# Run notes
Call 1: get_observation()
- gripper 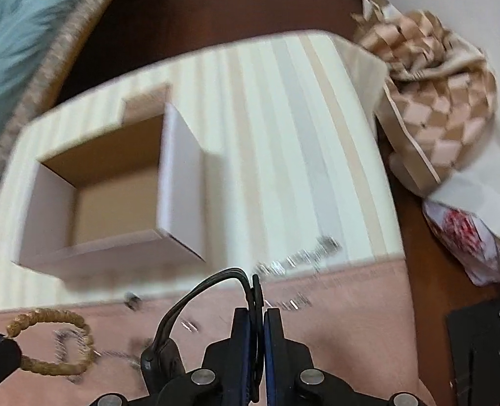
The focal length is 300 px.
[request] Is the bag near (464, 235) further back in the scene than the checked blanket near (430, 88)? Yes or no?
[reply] no
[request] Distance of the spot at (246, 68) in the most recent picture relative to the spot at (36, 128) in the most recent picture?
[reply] 39.0 cm
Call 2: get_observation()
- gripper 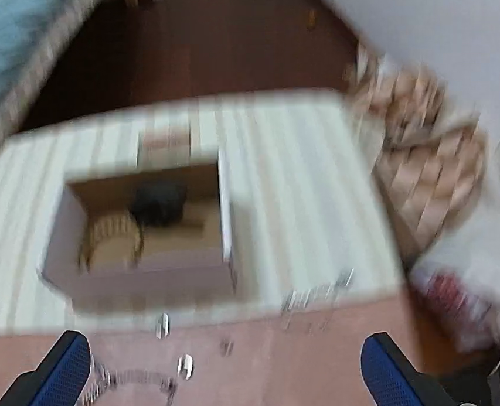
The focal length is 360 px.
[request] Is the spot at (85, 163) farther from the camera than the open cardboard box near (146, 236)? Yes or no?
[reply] yes
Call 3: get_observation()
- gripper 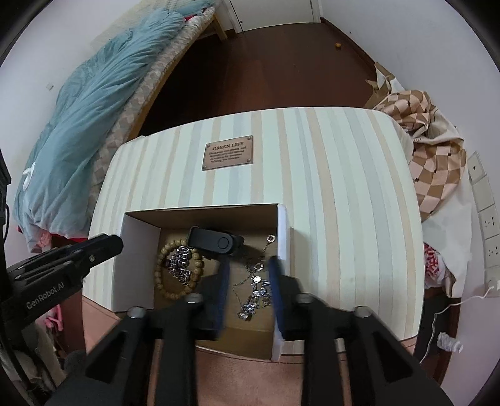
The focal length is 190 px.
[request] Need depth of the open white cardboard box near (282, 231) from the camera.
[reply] 13.5 cm
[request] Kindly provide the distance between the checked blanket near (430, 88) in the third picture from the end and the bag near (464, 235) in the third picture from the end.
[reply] 34.8 cm
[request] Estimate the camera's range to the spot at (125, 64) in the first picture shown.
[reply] 125.3 cm
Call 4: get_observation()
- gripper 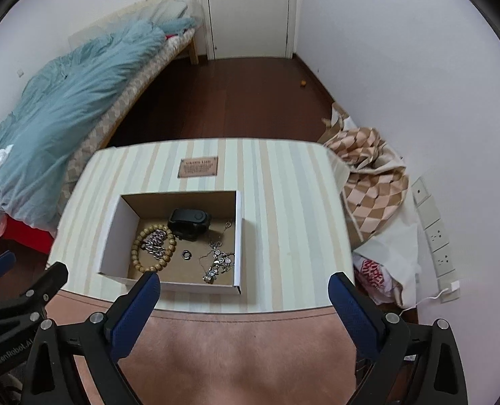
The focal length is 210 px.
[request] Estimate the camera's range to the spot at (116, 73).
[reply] 54.6 cm
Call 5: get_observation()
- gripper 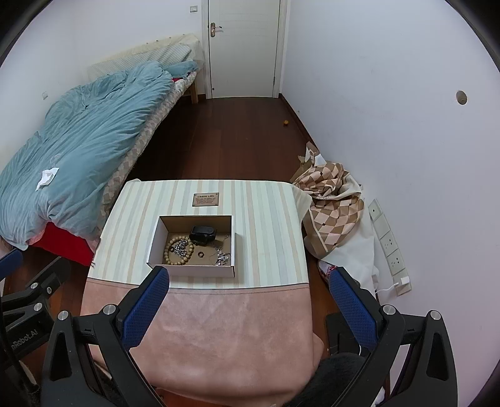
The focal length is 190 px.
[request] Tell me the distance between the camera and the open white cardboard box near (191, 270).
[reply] 36.4 cm
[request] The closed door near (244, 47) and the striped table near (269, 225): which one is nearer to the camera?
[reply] the striped table
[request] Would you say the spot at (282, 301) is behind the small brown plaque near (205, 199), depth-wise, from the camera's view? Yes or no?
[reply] no
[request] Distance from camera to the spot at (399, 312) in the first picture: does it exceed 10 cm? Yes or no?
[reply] yes
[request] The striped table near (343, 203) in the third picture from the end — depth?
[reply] 19.7 cm
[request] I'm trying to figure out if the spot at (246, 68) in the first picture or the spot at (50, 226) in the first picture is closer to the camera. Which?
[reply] the spot at (50, 226) in the first picture
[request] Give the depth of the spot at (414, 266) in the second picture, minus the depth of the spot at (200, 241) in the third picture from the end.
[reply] 55.8 cm
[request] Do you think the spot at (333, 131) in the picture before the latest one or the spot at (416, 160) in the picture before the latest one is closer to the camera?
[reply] the spot at (416, 160) in the picture before the latest one
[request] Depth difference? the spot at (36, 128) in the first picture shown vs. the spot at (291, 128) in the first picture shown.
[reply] 14.3 cm
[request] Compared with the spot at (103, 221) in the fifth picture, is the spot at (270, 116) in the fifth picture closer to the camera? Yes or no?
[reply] no
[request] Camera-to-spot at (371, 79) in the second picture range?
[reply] 94.3 cm
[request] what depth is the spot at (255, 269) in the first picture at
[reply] 24.1 cm
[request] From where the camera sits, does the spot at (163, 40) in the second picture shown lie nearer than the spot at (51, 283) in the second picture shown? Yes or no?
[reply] no
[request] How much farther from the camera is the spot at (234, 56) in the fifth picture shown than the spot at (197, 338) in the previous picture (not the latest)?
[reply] 148.7 cm
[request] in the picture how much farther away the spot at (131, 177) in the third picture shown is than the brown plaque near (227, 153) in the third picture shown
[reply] 5.0 cm
